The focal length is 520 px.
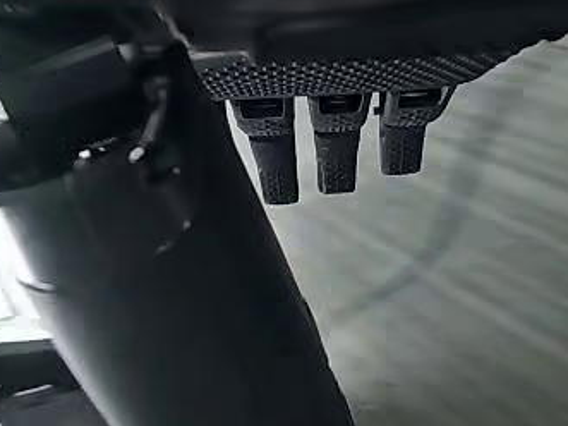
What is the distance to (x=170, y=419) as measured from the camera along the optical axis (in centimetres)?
6.7

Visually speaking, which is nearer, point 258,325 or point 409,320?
point 258,325

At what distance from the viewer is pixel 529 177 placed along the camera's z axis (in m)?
0.636

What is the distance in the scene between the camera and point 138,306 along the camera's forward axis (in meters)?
0.058

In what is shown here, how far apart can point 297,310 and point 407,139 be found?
0.089 m

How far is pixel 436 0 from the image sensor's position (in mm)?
48

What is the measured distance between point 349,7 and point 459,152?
0.696m

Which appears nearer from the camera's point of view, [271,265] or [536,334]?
[271,265]

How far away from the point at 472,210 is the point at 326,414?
64.3 centimetres

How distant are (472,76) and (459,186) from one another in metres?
0.649

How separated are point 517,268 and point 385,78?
2.009 ft

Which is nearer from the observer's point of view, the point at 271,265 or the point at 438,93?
the point at 271,265

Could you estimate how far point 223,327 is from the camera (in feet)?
0.210

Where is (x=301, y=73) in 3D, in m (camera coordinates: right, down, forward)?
(0.003, -0.022, 0.082)

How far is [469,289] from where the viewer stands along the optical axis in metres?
0.665

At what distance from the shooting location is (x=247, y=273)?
0.222 feet

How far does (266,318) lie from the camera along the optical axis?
0.070 metres

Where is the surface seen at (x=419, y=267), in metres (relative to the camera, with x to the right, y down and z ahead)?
(0.187, 0.075, 0.717)

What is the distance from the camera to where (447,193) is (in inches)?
27.74

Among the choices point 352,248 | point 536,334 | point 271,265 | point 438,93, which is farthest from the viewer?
point 352,248

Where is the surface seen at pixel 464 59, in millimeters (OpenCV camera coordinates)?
(25, -21, 72)

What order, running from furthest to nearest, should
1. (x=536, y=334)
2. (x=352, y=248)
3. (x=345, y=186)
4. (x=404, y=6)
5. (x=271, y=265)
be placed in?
(x=352, y=248)
(x=536, y=334)
(x=345, y=186)
(x=271, y=265)
(x=404, y=6)

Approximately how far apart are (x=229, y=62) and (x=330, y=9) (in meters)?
0.030
